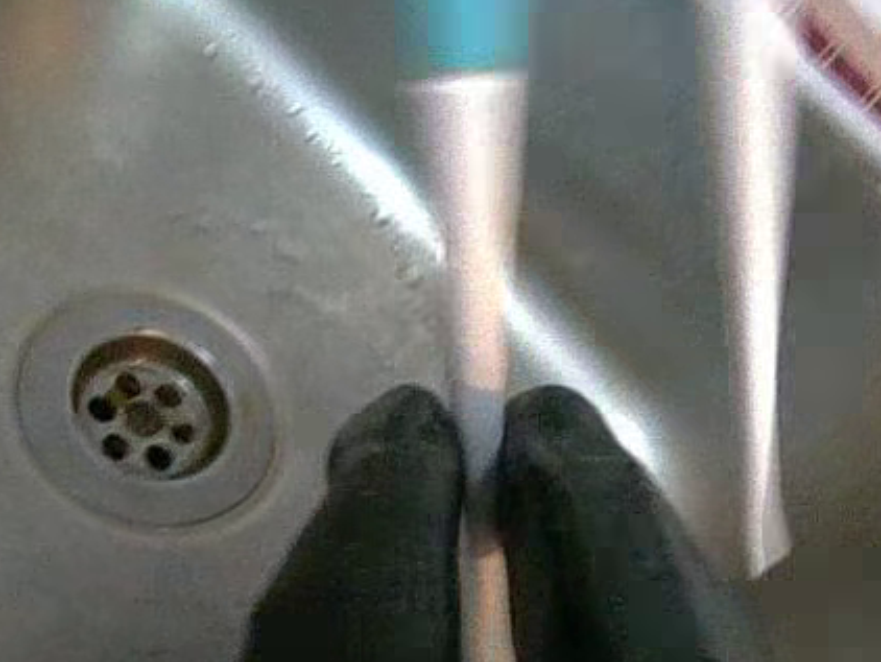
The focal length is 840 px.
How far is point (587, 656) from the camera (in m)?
0.060
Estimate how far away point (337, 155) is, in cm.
34.5
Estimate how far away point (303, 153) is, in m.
0.343
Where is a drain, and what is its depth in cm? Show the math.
Location: (147, 416)
Opposite edges: (19, 410), (270, 410)
Span in pixels = 270 - 19 = 251 px
Physical span ≈ 8.1 cm
Depth = focal length × physical span / span in pixels = 840 × 8.1 / 251 = 27.1 cm
